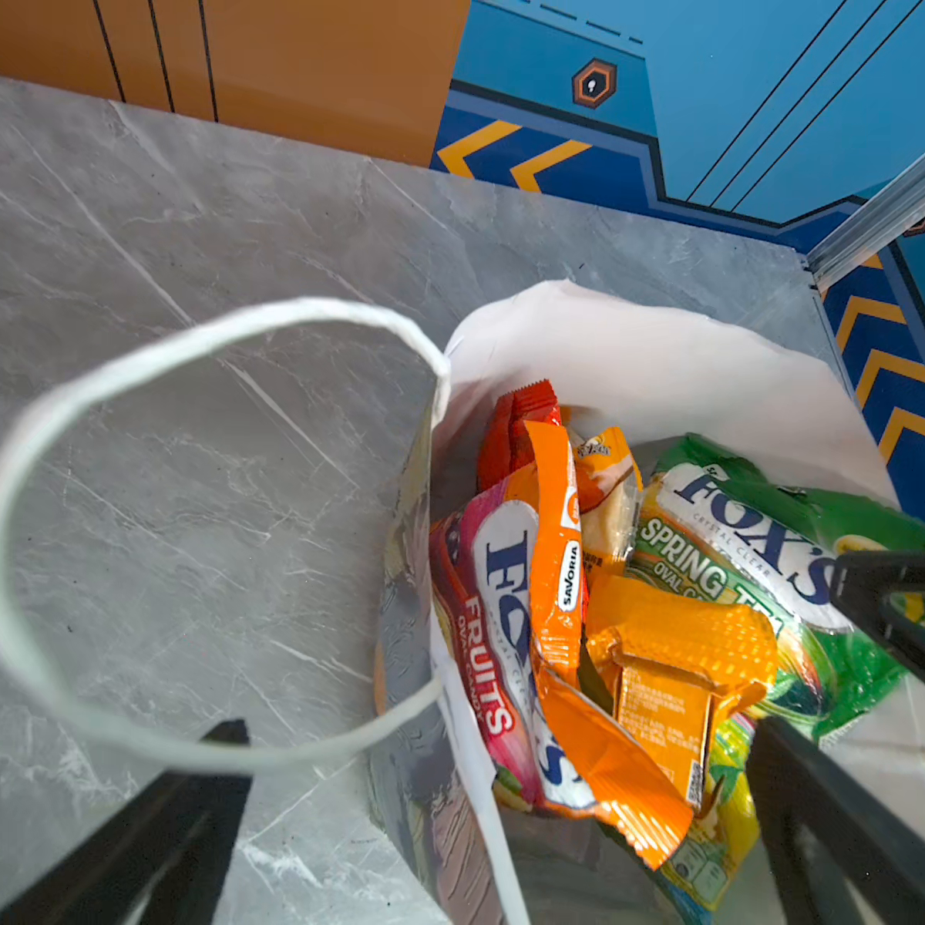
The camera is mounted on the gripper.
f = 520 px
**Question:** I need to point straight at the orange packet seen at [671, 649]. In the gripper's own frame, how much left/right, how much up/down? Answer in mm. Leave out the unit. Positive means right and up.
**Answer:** [+65, -68]

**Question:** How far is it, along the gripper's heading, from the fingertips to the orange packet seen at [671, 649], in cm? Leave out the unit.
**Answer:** 8.7

